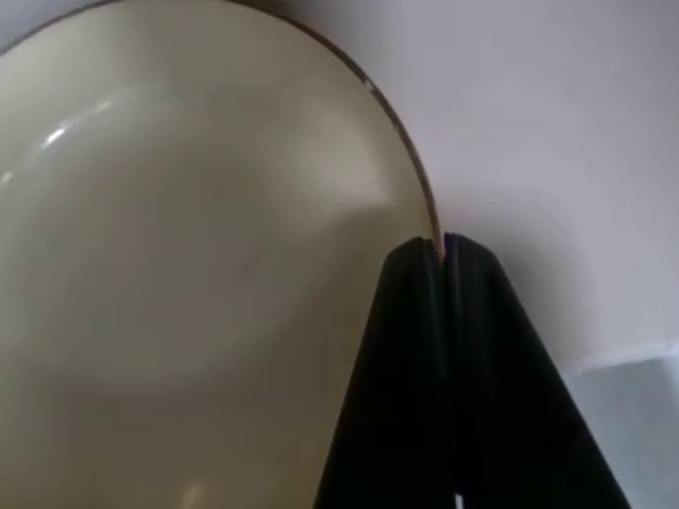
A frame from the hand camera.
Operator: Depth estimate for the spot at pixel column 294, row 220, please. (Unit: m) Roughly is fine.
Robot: 0.18 metres
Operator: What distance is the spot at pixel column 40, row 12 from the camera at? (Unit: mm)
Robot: 219 millimetres
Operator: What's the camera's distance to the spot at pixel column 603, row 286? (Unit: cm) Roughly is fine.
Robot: 16 centimetres
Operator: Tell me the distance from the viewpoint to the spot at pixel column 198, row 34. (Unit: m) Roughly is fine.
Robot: 0.17 metres
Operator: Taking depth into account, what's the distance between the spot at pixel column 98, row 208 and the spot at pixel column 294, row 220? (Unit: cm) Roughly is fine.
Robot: 6 centimetres
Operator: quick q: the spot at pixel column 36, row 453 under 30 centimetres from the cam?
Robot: Yep
